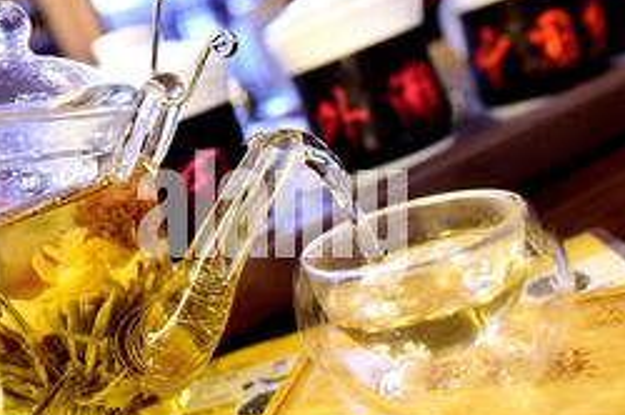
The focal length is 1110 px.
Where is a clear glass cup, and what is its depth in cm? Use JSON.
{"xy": [436, 301], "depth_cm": 29.9}
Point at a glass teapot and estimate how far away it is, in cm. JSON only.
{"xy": [48, 258], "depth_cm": 31.6}
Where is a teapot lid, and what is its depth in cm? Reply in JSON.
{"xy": [8, 78], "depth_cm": 32.8}
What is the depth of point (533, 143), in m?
0.477
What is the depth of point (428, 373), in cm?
31.1
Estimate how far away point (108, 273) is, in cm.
32.4
